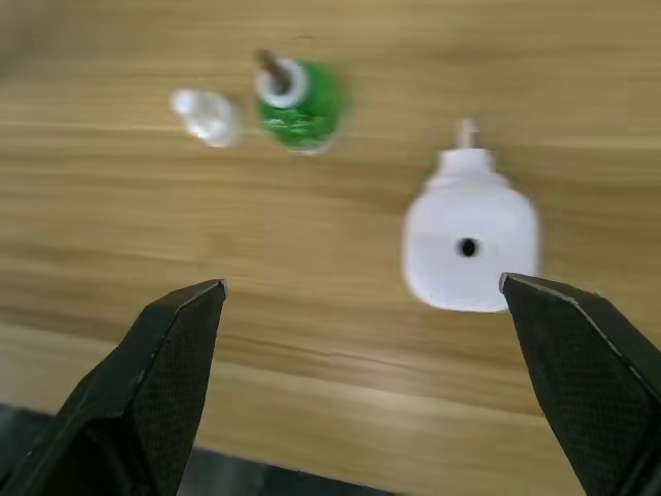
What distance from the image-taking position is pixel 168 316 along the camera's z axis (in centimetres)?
7.2

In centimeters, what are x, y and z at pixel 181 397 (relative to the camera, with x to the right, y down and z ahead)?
(-2.8, 2.8, 7.4)

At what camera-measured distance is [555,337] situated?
79 mm

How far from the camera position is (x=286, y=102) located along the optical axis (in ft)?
0.682

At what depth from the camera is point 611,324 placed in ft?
0.226

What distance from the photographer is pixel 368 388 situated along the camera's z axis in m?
0.252

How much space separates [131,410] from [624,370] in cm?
7.5

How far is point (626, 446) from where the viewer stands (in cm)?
6.2

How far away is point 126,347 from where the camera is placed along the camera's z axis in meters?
0.066

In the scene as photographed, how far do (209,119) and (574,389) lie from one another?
0.244 metres

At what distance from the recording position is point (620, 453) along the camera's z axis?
63 millimetres

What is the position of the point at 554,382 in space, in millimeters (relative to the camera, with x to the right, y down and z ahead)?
(45, 28, 80)

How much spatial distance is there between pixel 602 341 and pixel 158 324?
0.248 feet

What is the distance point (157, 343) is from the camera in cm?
6.6

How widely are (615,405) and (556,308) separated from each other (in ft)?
0.067

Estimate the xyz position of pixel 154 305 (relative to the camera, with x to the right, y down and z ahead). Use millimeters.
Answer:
(-35, 12, 78)
